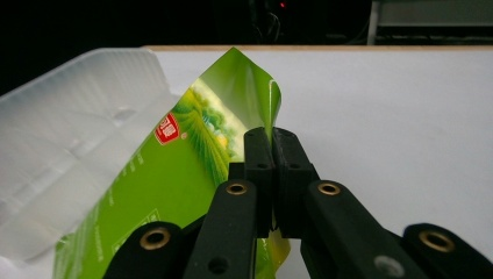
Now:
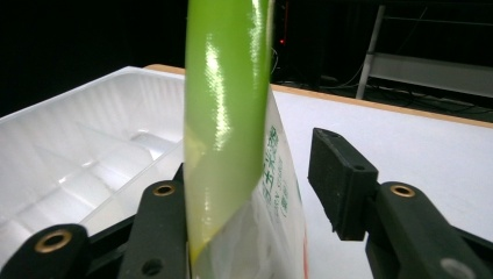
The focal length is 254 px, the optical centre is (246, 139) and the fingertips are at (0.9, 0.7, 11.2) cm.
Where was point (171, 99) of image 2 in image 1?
[140, 72]
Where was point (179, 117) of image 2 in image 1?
[152, 89]
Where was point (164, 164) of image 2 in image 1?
[130, 131]
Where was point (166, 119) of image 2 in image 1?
[141, 92]
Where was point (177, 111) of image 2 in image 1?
[148, 82]
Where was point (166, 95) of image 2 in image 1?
[134, 70]
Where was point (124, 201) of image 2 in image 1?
[91, 165]
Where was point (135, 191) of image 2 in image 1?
[100, 156]
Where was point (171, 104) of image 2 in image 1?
[141, 77]
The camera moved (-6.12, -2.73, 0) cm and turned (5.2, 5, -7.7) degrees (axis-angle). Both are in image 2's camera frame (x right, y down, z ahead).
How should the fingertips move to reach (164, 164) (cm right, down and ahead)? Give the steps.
Same point in image 1: (130, 131)
Lens distortion: small
With the camera's turn undone = (130, 131) rotated by (-5.2, -5, 7.7) degrees = (103, 136)
Shift in x = 103 - 164 = -61 px
Pixels from centre = 103 - 246 = -143 px
Depth = (focal length * move right - pixels from centre * move ahead) / shift = (254 * (-6.12) - (-143) * 0) / (-61) = (-1554.48 - 0) / (-61) = -1554.48 / (-61) = 25.5 cm
Right of the camera = (x - centre x) * depth / focal length = (164 - 246) * 25.5 / 254 = -8.2 cm
Down from the camera = (y - centre y) * depth / focal length = (164 - 139) * 25.5 / 254 = 2.5 cm
From the fingertips = (right, down, depth) - fingertips = (-8.2, 2.5, 25.5) - (0.9, 0.7, 11.2) = (-9.1, 1.8, 14.3) cm
Between the fingers? no
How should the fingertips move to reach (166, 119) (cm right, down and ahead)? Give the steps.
Same point in image 1: (141, 92)
Lens distortion: small
With the camera's turn undone = (141, 92) rotated by (-5.2, -5, 7.7) degrees = (122, 99)
Shift in x = 122 - 166 = -44 px
Pixels from centre = 122 - 246 = -124 px
Depth = (focal length * move right - pixels from centre * move ahead) / shift = (254 * (-6.12) - (-124) * 0) / (-44) = (-1554.48 - 0) / (-44) = -1554.48 / (-44) = 35.3 cm
Right of the camera = (x - centre x) * depth / focal length = (166 - 246) * 35.3 / 254 = -11.1 cm
Down from the camera = (y - centre y) * depth / focal length = (119 - 139) * 35.3 / 254 = -2.8 cm
From the fingertips = (right, down, depth) - fingertips = (-11.1, -2.8, 35.3) - (0.9, 0.7, 11.2) = (-12.0, -3.5, 24.1) cm
Between the fingers? no
